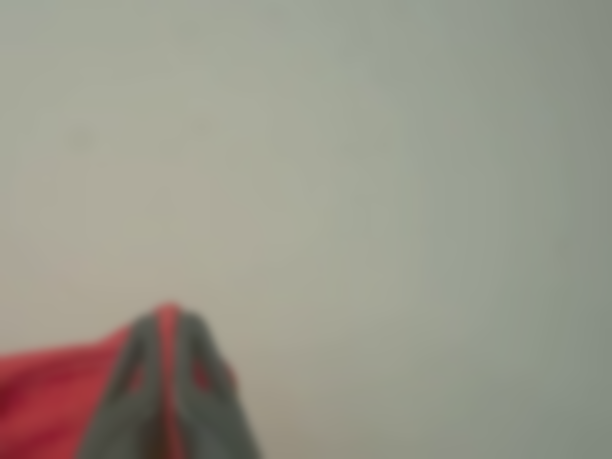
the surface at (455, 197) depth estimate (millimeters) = 274
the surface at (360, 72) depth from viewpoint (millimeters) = 271
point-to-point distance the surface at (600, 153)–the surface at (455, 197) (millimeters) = 69
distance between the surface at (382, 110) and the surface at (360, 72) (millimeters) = 22
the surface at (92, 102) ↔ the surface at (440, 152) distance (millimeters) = 182
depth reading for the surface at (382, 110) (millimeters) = 273
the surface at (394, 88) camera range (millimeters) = 272
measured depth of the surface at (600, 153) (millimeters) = 279
